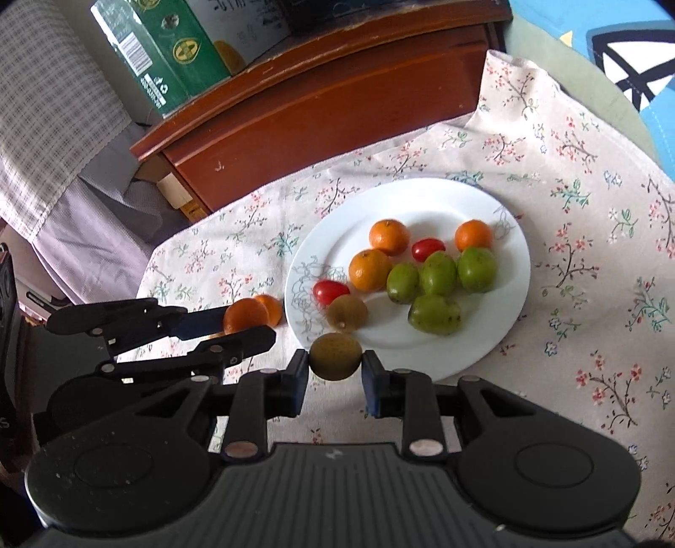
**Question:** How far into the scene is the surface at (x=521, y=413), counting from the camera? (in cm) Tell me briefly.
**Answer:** 6.6 cm, roughly.

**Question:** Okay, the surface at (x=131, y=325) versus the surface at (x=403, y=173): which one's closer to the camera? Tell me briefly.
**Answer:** The surface at (x=131, y=325) is closest.

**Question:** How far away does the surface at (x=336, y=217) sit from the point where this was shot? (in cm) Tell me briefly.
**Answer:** I'd estimate 31.1 cm.

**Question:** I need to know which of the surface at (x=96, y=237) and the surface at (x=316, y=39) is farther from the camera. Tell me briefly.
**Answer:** Probably the surface at (x=96, y=237).

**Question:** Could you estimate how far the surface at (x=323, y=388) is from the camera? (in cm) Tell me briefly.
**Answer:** Its depth is about 22.6 cm.

